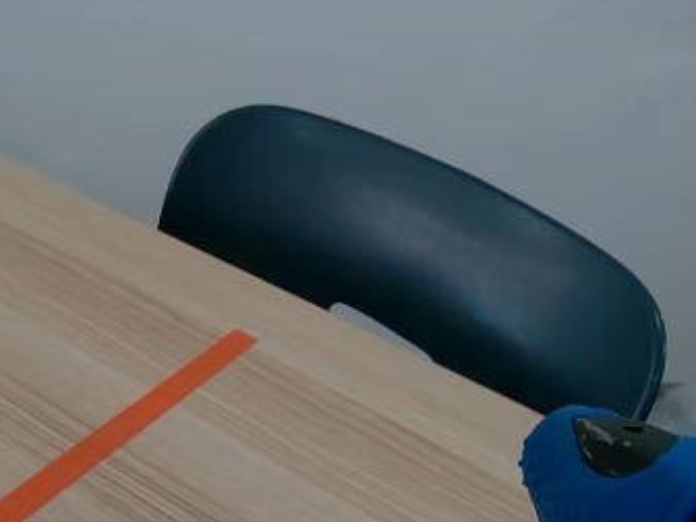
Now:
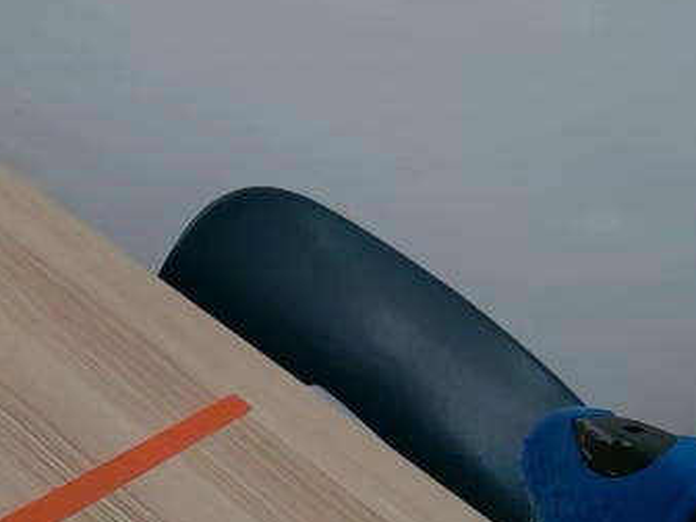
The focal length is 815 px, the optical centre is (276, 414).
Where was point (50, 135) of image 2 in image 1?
[51, 108]
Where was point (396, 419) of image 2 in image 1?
[423, 322]
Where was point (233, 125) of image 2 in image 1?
[229, 53]
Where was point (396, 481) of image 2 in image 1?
[423, 387]
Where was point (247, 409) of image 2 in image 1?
[252, 342]
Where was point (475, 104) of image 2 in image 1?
out of view
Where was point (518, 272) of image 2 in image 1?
[570, 139]
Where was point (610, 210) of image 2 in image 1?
[659, 47]
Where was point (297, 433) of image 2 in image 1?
[308, 357]
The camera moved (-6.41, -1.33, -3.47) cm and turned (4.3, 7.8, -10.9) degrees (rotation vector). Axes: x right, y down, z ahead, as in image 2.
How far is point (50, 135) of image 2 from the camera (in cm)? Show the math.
Same point in image 1: (51, 108)
Lens distortion: small
Corrected for the turn = (51, 108) rotated by (-4.3, -7.8, 10.9) degrees = (-7, 117)
Disparity in x = -7 - 50 = -57 px
Pixels from centre = -7 - 276 = -283 px
Depth = (focal length * move right - pixels from centre * move ahead) / disparity = (815 * (-6.41) - (-283) * (-3.47)) / (-57) = (-5224.15 - 982.01) / (-57) = -6206.16 / (-57) = 108.9 cm
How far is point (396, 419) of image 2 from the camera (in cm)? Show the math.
Same point in image 1: (423, 322)
Lens distortion: small
Corrected for the turn = (423, 322) rotated by (-4.3, -7.8, 10.9) degrees = (319, 403)
Disparity in x = 319 - 396 = -77 px
Pixels from centre = 319 - 276 = 43 px
Depth = (focal length * move right - pixels from centre * move ahead) / disparity = (815 * (-6.41) - 43 * (-3.47)) / (-77) = (-5224.15 - (-149.21)) / (-77) = -5074.94 / (-77) = 65.9 cm
